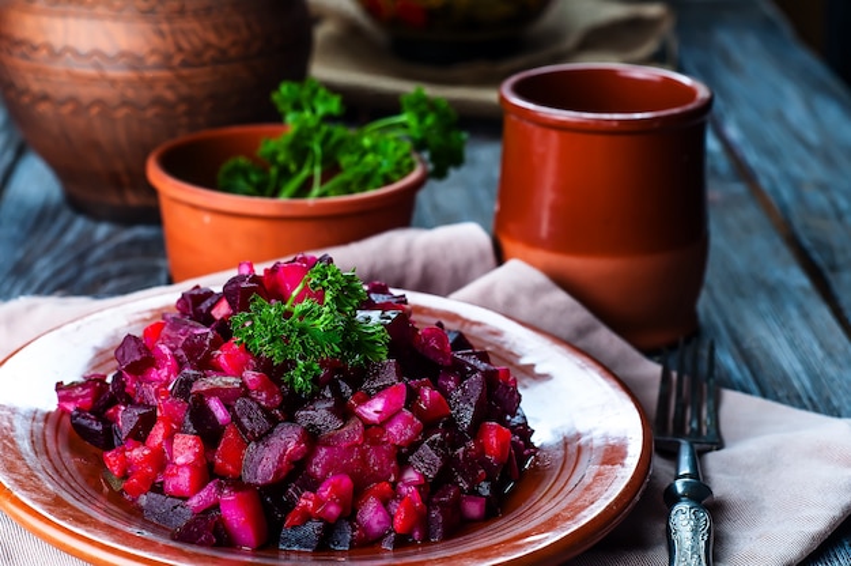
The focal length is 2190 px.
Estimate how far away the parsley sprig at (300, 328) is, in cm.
79.9
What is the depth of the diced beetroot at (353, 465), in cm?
78.7
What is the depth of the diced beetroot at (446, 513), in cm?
78.5
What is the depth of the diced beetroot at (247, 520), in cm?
77.4
